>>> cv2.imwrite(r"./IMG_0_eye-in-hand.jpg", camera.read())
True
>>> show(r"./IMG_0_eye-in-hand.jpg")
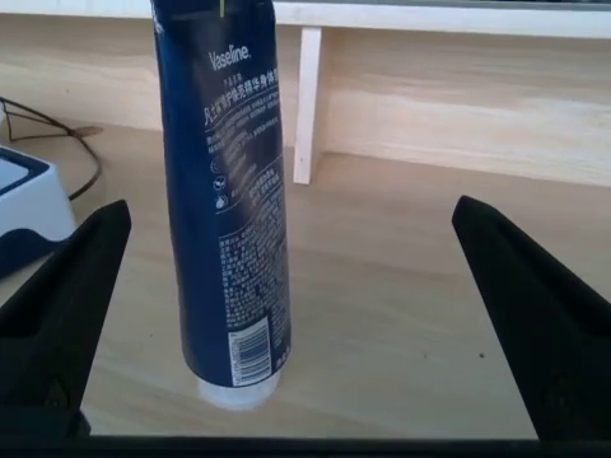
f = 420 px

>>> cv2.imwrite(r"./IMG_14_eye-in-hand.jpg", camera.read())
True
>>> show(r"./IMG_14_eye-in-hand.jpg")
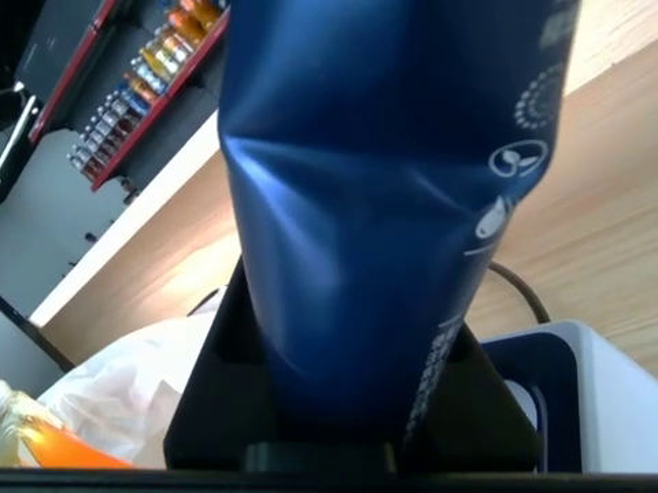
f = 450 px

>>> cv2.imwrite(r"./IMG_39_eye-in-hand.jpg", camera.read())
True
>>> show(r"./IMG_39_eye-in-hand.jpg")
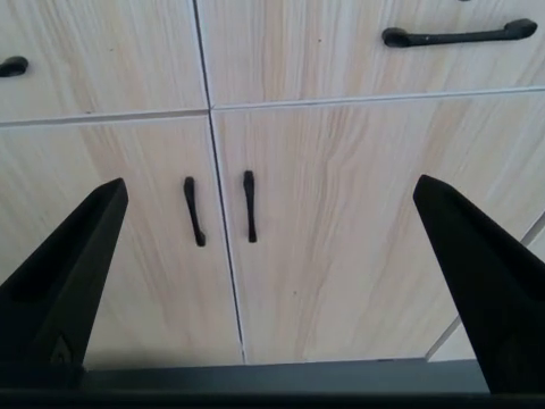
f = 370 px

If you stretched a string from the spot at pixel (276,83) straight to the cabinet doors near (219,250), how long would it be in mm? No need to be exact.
Between the spot at pixel (276,83) and the cabinet doors near (219,250), the distance is 275mm.
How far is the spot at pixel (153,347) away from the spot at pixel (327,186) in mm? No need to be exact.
The vector from the spot at pixel (153,347) to the spot at pixel (327,186) has a length of 582mm.
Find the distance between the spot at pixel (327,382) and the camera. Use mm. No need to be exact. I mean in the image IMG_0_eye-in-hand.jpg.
The spot at pixel (327,382) has a depth from the camera of 238mm.
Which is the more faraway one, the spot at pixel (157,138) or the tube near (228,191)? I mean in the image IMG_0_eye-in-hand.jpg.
In terms of distance to the camera, between the spot at pixel (157,138) and the tube near (228,191) the larger belongs to the spot at pixel (157,138).
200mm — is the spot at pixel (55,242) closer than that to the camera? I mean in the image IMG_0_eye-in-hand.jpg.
no
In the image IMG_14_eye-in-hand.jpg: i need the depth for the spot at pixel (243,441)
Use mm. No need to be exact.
The z-distance from the camera to the spot at pixel (243,441) is 68mm.
